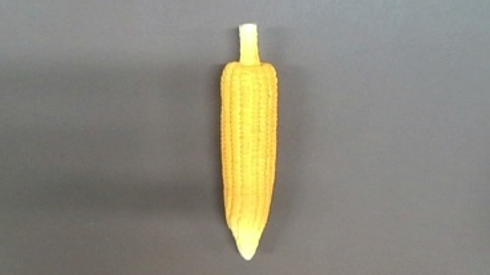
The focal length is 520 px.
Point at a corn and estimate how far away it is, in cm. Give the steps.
Location: (248, 141)
Endpoints: (248, 24), (248, 259)
Span in the image = 259 - 24 = 235 px
True span: about 21.3 cm
Depth = focal length * true span / span in the image = 520 * 21.3 / 235 = 47.1 cm
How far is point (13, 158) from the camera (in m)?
0.49
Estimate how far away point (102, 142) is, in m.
0.48
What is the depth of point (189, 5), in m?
0.43
